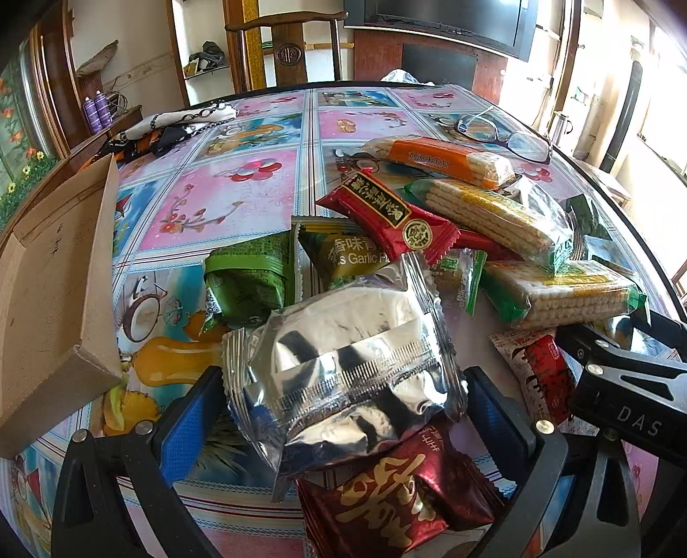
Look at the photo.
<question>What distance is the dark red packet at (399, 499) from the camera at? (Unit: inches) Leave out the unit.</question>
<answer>2.3</answer>
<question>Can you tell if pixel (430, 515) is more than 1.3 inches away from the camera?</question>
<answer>yes</answer>
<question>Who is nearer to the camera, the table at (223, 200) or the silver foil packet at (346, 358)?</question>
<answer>silver foil packet</answer>
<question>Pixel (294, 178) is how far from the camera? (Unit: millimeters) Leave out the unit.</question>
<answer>210</answer>
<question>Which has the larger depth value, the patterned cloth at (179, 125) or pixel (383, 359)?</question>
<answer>patterned cloth at (179, 125)</answer>
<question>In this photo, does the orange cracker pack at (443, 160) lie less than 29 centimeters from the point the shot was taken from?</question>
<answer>yes</answer>
